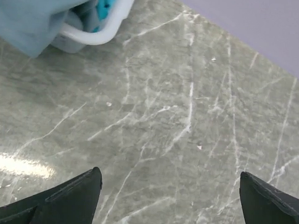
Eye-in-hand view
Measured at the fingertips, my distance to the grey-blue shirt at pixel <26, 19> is 20.0 centimeters.
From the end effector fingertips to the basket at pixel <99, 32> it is 21.4 centimeters.
